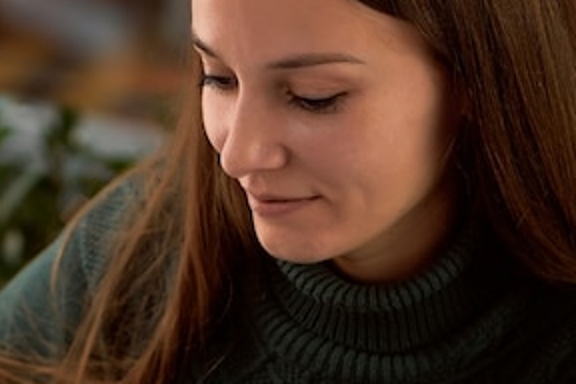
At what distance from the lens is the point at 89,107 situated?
3.07m

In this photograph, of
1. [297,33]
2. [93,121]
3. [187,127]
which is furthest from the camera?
[93,121]

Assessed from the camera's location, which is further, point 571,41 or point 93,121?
point 93,121

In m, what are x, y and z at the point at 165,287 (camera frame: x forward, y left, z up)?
(1.38, 0.11, -0.09)

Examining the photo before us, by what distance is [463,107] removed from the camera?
47.9 inches

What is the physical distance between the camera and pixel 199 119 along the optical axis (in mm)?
1341

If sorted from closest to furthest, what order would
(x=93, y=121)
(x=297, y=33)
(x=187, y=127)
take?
(x=297, y=33) < (x=187, y=127) < (x=93, y=121)

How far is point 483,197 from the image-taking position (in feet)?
4.10

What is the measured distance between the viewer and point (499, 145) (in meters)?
1.20

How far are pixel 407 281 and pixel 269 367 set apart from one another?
148mm

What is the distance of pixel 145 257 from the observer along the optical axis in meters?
1.40

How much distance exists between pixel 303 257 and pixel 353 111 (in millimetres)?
120

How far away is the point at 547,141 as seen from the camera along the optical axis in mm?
1217

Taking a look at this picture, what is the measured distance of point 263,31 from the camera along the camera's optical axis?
112 cm

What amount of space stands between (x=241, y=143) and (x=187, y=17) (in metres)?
0.27

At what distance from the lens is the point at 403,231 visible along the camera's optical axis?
1.29 m

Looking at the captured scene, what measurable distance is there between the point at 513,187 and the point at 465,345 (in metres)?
0.14

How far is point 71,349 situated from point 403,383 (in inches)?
12.2

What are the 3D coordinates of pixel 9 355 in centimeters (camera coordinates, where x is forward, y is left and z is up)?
(138, 25, -15)

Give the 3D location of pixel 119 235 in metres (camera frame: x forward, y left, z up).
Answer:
(1.41, 0.16, -0.04)

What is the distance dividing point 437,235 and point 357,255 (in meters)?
0.07

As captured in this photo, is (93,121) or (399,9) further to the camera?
(93,121)

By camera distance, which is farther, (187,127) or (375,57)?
(187,127)
